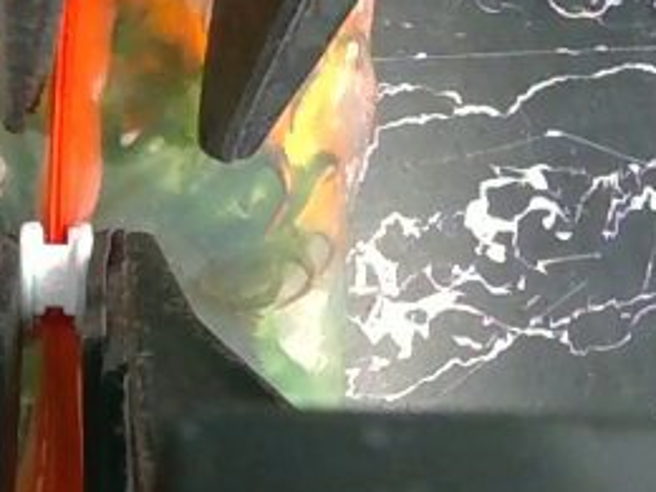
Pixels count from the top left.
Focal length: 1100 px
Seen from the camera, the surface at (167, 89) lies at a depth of 0.173 meters.
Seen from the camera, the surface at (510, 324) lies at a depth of 0.434 meters.
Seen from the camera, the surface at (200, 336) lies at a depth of 0.104 meters.
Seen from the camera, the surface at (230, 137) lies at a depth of 0.158 meters.
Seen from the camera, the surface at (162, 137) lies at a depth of 0.169 meters.
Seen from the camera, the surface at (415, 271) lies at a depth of 0.417 meters.
